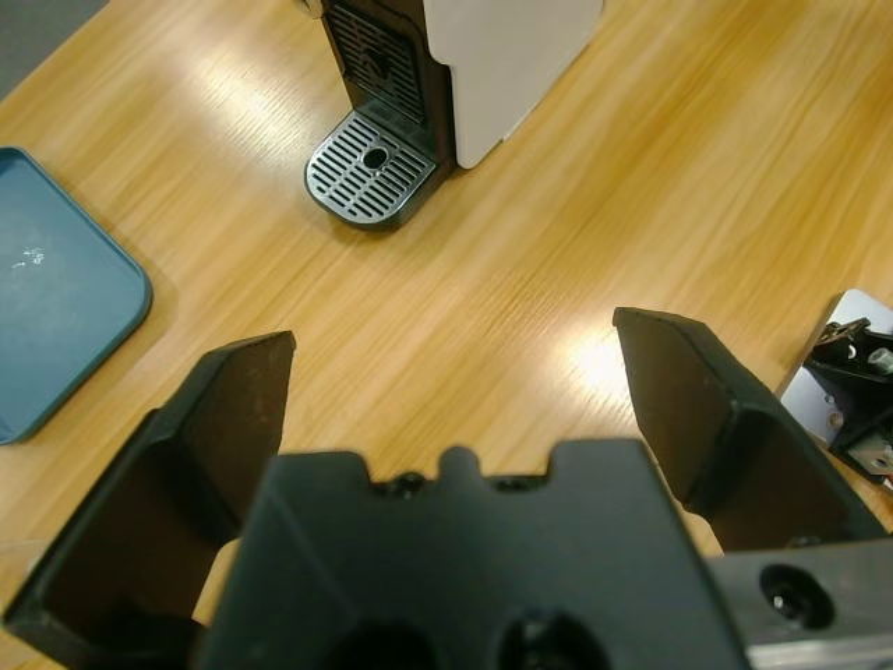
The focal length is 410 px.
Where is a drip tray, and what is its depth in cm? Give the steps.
Location: (364, 173)
Edge pixels: (337, 214), (391, 136)
Size in the image = sqrt((391 - 337)^2 + (214 - 136)^2) = 95 px
True size ≈ 7.4 cm
Depth = focal length * true size / size in the image = 410 * 7.4 / 95 = 31.9 cm
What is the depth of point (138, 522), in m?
0.070
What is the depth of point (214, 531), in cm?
8.8
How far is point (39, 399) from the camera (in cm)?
29.8
